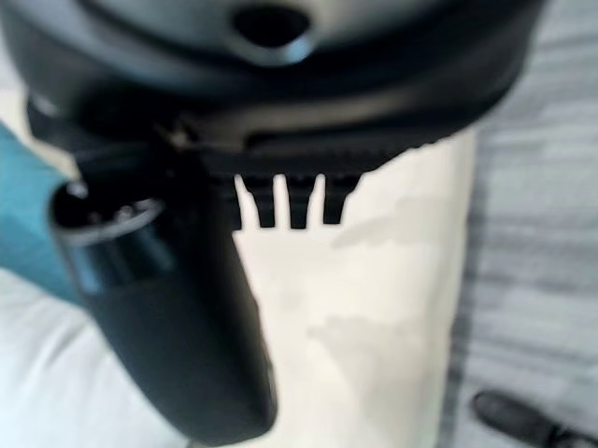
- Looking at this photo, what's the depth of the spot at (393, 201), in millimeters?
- 289 millimeters
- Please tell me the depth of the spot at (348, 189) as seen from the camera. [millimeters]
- 119 millimeters
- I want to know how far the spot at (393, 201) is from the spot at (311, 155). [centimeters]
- 24.4 centimeters
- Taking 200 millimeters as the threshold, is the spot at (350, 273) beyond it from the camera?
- Yep
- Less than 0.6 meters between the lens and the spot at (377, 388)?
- Yep
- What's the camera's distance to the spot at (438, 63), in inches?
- 1.7 inches
